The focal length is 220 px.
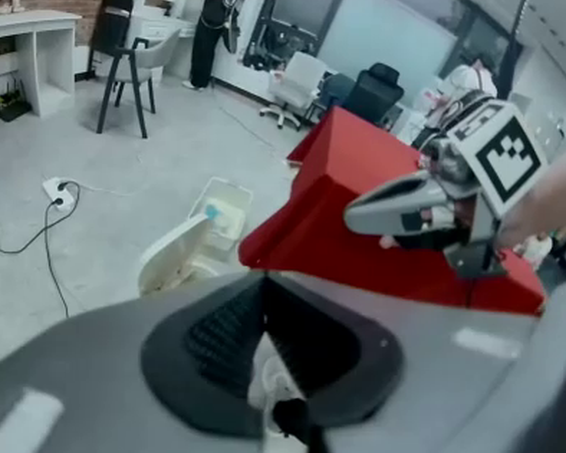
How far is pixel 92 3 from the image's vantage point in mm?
852

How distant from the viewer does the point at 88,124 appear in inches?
43.56

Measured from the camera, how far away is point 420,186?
0.211 metres

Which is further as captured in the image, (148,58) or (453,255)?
(148,58)

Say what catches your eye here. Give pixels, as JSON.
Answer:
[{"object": "bin", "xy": [175, 248]}]

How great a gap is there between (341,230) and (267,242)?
0.146m

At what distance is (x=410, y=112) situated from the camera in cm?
223.5

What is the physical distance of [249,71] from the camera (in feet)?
7.794

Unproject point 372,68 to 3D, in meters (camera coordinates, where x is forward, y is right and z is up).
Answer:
(1.780, 0.982, 1.558)

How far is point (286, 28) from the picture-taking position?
216.1cm

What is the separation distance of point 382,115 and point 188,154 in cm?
189.5

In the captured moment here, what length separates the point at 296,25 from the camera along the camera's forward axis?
83.70 inches

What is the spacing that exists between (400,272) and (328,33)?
10.163 feet

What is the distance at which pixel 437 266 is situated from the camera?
42.1 cm

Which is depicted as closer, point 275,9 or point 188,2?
point 188,2

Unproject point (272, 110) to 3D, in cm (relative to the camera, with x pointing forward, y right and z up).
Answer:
(238.9, -11.5, 140.9)

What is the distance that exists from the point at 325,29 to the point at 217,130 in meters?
2.074

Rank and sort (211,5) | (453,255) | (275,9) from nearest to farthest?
(453,255) < (211,5) < (275,9)
